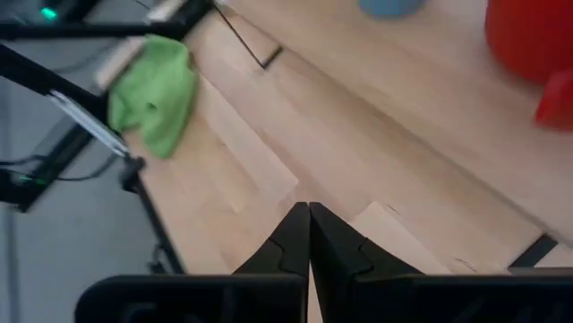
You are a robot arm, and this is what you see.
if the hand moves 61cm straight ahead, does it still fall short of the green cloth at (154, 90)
No.

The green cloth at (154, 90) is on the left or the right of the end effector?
Left.

